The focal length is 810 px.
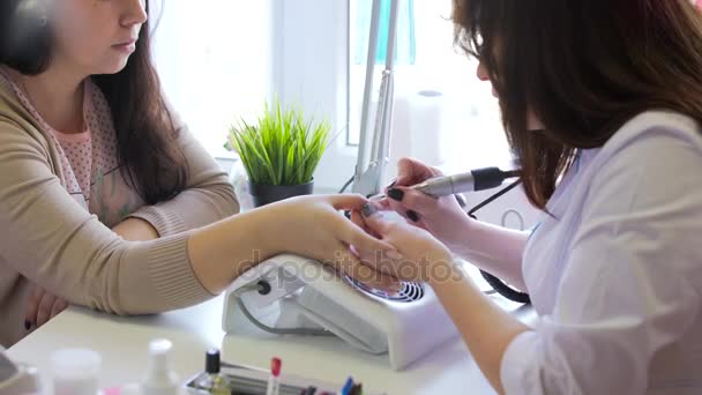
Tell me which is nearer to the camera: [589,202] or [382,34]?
[589,202]

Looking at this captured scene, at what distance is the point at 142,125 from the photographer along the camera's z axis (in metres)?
1.27

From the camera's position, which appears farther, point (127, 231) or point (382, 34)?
point (382, 34)

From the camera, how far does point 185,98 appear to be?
6.17 feet

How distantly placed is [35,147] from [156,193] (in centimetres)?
26

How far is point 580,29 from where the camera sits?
743 mm

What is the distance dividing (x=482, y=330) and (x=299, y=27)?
1.12 m

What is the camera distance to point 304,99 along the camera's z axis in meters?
1.79

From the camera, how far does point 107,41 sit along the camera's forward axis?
1115 mm

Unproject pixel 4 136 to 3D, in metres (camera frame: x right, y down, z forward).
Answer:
(-0.44, -0.08, 1.01)

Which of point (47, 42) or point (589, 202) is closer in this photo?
point (589, 202)

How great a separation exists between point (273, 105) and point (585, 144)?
3.62ft

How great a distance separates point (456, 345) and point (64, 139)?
64 cm

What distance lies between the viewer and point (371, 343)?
92 centimetres

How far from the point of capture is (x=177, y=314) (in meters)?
1.03

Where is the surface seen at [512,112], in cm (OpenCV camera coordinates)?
(16, -8, 80)

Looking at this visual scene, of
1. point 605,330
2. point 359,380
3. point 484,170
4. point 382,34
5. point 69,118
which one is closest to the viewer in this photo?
point 605,330

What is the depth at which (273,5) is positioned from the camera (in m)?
1.77

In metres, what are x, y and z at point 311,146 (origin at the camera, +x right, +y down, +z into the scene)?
(-0.07, -0.09, 1.46)

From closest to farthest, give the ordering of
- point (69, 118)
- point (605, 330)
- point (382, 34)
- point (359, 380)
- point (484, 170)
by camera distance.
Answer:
point (605, 330) → point (359, 380) → point (484, 170) → point (69, 118) → point (382, 34)

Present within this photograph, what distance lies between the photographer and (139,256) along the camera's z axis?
3.26 ft

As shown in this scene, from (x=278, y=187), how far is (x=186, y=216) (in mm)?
240

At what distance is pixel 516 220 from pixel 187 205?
561 millimetres
